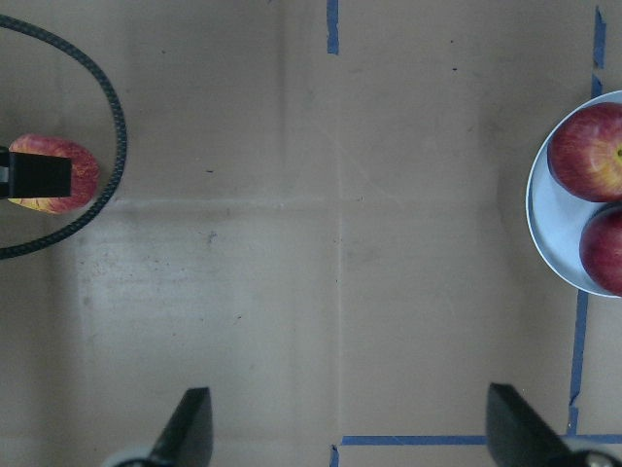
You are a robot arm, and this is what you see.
[INFO] sideways and up-down end effector shift to the plate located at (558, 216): right by 20.9 cm; up by 4.8 cm
[INFO] lateral gap from the gripper to the apple located at (584, 151): right by 19.3 cm
[INFO] the apple located at (584, 151) camera range: 34.3 cm
[INFO] fingertips to the plate along approach axis: 25.8 cm
